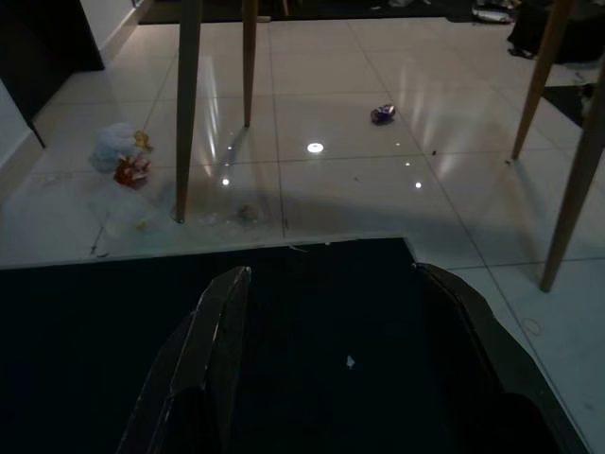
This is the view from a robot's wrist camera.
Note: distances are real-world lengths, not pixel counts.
| range the spot at pixel (180, 247) to the spot at pixel (284, 166) | 18.8 in |
| the spot at pixel (284, 166) z distance from camera | 53.7 in |
| the spot at pixel (558, 356) distance from the spot at pixel (180, 66) | 43.2 in |
| measured depth of the spot at pixel (180, 247) | 42.6 in |
| lens-to-spot at pixel (519, 138) distance | 52.9 in |
